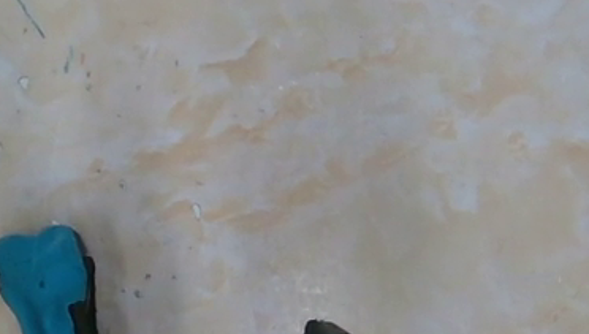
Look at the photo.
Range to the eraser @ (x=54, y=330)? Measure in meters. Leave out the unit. 0.227
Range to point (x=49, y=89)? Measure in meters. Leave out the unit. 0.262
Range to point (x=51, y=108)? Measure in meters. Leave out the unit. 0.261
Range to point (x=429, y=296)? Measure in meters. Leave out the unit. 0.278
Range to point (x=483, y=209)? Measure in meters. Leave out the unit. 0.288
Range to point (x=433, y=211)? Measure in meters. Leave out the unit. 0.284
